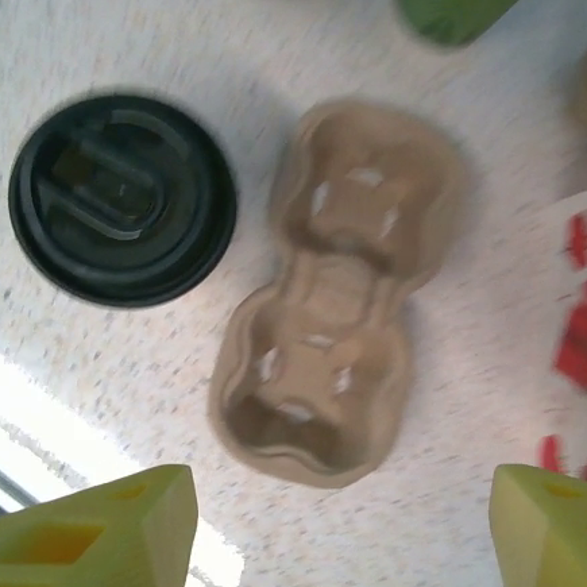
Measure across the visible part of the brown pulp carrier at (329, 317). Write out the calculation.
True size ≈ 21.3 cm
Opposite edges: (283, 478), (391, 107)
Size in the image = √((391 − 283)² + (478 − 107)²) = 386 px
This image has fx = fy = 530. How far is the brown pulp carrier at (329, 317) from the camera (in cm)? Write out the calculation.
Distance from the camera = focal length × true size ÷ size in the image = 530 × 21.3 ÷ 386 = 29.2 cm
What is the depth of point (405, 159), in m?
0.319
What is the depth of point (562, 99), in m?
0.366
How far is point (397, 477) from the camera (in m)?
0.335
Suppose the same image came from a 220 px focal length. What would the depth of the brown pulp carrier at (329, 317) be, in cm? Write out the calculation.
Distance from the camera = focal length × true size ÷ size in the image = 220 × 21.3 ÷ 386 = 12.1 cm
